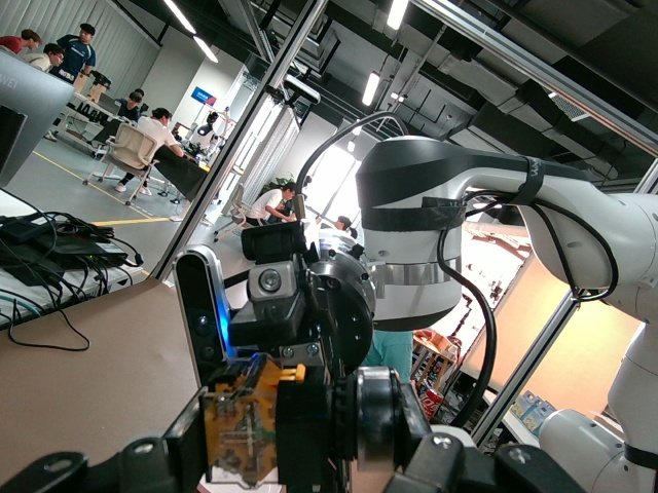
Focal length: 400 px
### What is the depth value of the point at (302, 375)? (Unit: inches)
Approx. 6.1 inches

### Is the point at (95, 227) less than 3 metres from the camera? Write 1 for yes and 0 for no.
1

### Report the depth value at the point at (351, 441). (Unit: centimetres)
Approx. 14.2 centimetres

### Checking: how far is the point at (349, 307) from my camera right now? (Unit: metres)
Approx. 0.265 metres

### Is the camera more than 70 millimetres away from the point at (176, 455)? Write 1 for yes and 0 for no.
1

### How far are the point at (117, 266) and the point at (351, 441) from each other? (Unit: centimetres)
Approx. 122.9 centimetres

